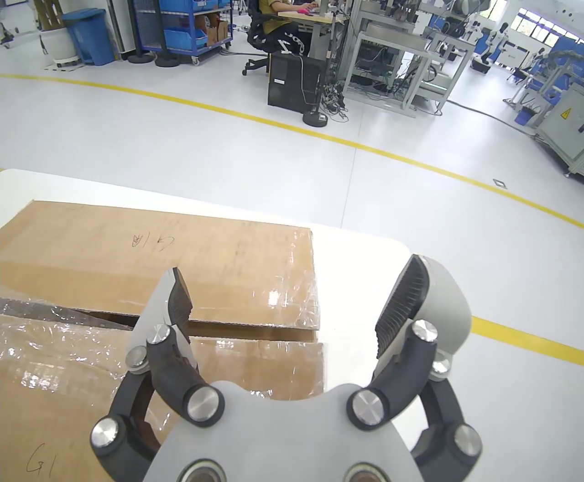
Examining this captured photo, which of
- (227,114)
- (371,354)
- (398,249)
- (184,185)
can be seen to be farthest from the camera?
(227,114)

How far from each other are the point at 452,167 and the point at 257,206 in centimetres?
188.5

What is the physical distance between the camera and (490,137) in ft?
8.430

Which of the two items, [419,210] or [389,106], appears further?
[389,106]

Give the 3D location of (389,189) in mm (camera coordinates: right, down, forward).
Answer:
(760, -431, 1646)

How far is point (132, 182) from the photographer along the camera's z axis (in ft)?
4.556

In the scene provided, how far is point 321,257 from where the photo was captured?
1.378 feet

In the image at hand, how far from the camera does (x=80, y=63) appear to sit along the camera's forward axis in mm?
2572

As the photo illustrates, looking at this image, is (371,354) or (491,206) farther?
(491,206)

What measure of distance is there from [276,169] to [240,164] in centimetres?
27.4

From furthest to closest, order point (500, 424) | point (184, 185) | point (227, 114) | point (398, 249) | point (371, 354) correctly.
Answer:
1. point (227, 114)
2. point (184, 185)
3. point (500, 424)
4. point (398, 249)
5. point (371, 354)

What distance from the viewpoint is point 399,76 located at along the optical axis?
3.069 m

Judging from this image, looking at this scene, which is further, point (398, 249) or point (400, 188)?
point (400, 188)

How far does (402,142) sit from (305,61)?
122.9 centimetres

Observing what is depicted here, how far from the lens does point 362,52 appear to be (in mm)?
2941

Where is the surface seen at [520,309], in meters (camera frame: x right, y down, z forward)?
(1.300, 0.339, 1.173)

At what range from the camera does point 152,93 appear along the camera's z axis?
7.162ft

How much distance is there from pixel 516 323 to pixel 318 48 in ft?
9.261

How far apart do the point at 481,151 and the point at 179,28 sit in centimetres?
388.9

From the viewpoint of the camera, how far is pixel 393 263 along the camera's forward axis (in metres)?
0.435

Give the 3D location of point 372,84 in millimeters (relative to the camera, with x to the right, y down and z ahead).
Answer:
(1258, -2443, 3148)

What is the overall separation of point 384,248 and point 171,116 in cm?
229.0

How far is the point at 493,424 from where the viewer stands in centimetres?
84.5
